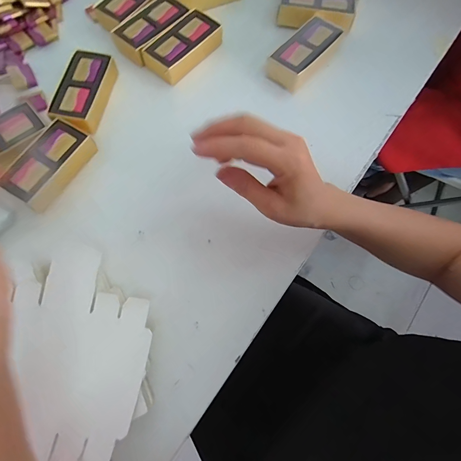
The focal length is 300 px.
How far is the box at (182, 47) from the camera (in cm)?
45.0
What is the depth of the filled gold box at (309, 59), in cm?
44.8
